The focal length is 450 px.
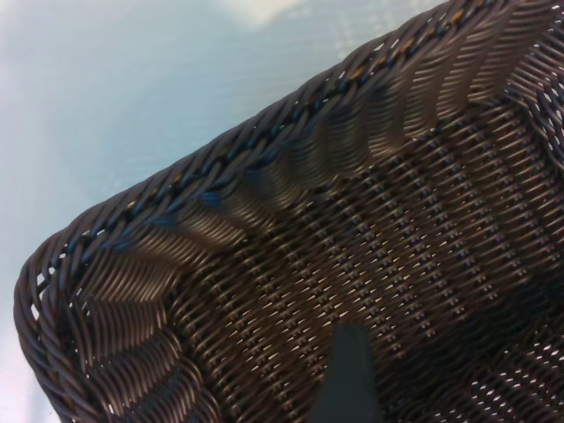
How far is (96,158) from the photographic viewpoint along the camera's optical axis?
0.288 metres

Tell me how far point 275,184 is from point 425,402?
0.169 metres

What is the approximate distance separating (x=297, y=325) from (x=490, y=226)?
0.139 meters

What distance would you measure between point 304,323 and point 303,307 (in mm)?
11

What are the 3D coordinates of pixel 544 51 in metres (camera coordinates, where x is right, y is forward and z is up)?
(0.149, 0.266, 0.086)

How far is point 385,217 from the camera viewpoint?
291 millimetres

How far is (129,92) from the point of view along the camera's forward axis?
0.288 meters

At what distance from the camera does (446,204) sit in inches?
11.48

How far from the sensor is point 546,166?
0.292m

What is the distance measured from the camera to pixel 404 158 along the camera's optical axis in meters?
0.289

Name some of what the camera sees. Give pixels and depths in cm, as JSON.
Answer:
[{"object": "woven basket floor", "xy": [424, 220], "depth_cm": 29.2}]

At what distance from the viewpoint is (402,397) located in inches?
11.54

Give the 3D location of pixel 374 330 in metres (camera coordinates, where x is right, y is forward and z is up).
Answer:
(0.055, 0.292, -0.084)

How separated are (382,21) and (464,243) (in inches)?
5.97

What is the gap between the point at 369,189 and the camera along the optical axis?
0.290 meters
